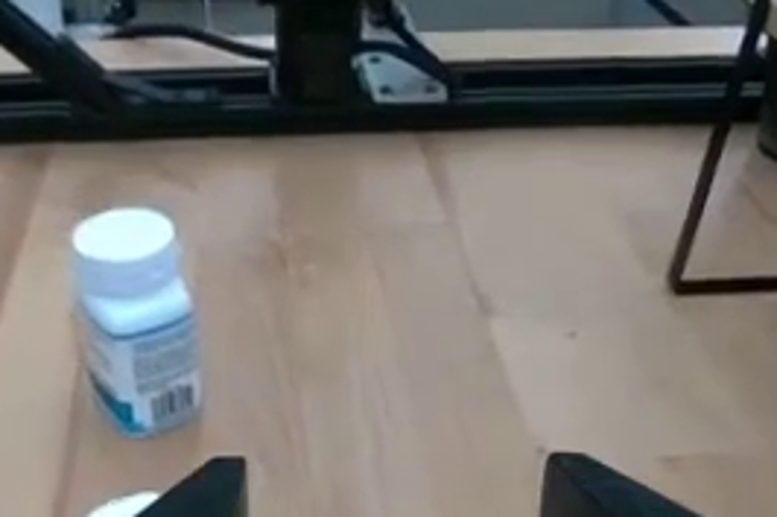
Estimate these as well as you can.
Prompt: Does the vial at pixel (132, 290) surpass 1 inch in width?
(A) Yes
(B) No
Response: A

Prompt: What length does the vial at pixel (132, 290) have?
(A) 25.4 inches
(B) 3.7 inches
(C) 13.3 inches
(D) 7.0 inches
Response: B

